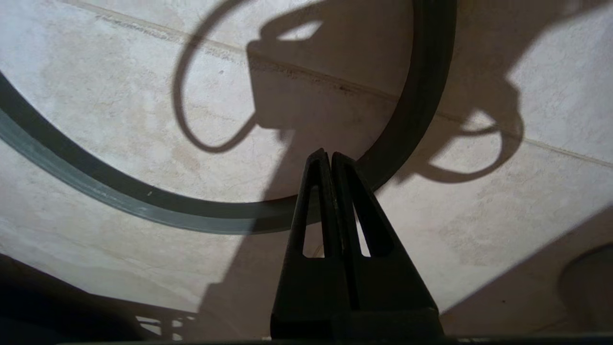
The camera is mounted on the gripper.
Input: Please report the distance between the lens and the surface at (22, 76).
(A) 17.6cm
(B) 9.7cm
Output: A
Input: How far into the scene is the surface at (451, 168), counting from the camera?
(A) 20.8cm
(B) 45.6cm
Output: A
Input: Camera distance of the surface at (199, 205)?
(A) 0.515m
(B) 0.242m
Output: B
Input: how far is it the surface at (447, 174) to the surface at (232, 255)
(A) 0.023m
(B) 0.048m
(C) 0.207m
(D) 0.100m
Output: C
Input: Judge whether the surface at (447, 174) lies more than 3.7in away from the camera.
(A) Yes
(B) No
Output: A
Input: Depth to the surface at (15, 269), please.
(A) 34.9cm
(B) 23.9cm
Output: A
